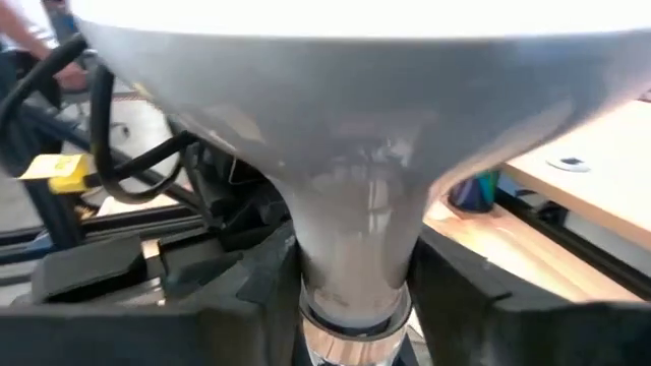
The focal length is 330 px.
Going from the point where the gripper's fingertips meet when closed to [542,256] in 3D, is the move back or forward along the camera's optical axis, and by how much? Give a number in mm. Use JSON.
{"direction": "forward", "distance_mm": 368}

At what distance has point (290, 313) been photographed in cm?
8.0

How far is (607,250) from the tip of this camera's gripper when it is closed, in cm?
52.7

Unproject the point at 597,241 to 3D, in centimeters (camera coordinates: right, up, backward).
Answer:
(39.3, -8.3, -47.5)

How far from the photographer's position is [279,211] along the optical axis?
164 millimetres

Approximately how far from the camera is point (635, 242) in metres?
0.424

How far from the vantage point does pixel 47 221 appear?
480 mm

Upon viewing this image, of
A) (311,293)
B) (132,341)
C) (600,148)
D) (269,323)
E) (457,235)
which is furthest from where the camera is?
(600,148)

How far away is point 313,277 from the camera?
92 mm

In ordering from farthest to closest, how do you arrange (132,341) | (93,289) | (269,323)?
(93,289) → (269,323) → (132,341)

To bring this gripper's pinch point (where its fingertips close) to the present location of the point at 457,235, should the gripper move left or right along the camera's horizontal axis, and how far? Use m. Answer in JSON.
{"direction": "right", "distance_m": 0.198}

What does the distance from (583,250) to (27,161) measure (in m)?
0.770

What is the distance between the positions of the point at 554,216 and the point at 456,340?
573 millimetres

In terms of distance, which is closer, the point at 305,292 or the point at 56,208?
the point at 305,292

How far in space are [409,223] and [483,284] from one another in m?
0.019

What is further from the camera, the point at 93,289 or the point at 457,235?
the point at 457,235

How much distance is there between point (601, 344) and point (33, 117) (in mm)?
558

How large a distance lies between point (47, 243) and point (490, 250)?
0.670 meters

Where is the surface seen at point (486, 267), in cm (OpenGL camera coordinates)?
(3.5, -1.8, -7.1)

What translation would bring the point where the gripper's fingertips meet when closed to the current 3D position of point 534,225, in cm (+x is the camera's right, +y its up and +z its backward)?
(33.2, -4.9, -43.1)

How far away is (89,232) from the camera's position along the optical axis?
0.535 m

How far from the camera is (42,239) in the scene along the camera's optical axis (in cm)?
50.0

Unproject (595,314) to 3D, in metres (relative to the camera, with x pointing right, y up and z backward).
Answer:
(0.031, -0.015, -0.038)

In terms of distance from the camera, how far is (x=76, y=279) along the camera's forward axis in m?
0.120

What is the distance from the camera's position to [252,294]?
6.2cm

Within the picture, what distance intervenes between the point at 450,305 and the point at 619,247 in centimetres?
53.6

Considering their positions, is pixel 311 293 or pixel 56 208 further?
pixel 56 208
